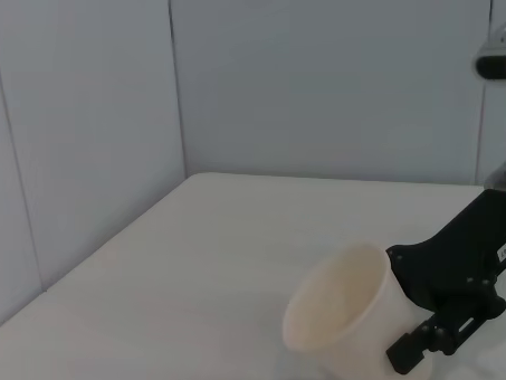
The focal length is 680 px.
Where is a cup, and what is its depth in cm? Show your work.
Pixel: (325, 329)
Opposite edges: (337, 376), (395, 279)
Span in pixels = sqrt((395 - 337)**2 + (376 - 279)**2) = 113 px
Real span ~ 7.0 cm
Distance from the camera = focal length * real span / span in pixels = 680 * 7.0 / 113 = 42.1 cm
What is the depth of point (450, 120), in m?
0.853
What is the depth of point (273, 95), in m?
0.911
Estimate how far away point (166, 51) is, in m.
0.904
